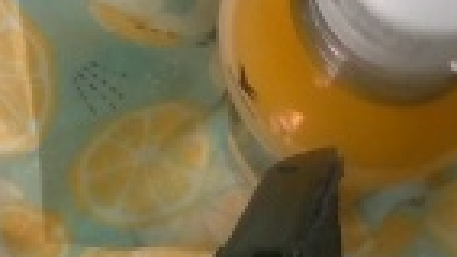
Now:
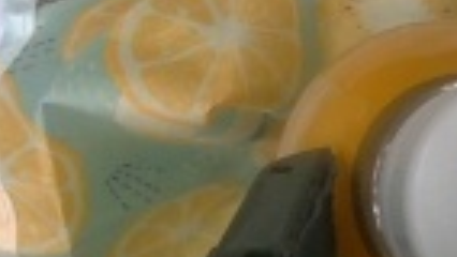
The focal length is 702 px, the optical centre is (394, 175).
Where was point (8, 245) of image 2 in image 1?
out of view
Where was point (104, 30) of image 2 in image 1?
out of view
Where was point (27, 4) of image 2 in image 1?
out of view
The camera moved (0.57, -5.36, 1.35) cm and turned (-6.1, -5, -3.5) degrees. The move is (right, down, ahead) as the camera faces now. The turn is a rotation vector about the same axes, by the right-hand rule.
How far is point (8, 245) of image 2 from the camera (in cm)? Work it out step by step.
In image 1: out of view, so can't triangulate
Depth by eye ≈ 18.2 cm
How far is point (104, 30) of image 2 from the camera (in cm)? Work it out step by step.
In image 1: out of view, so can't triangulate
Depth by eye ≈ 15.6 cm
